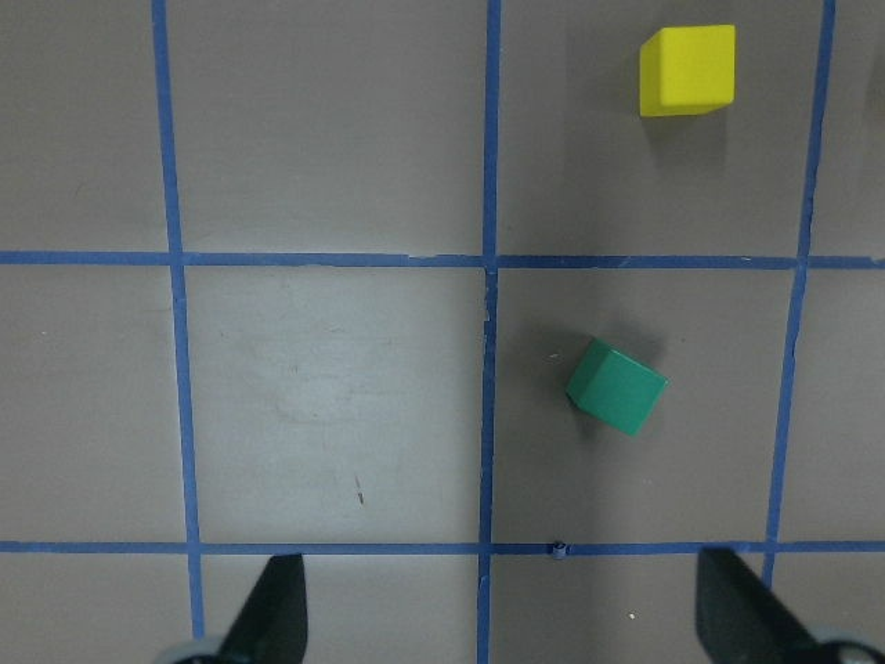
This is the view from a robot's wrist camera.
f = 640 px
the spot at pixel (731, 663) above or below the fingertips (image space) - below
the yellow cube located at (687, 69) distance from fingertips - 0.38 m
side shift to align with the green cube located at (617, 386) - right: 0.11 m
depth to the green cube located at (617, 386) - 0.45 m
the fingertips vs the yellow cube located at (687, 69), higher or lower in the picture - lower
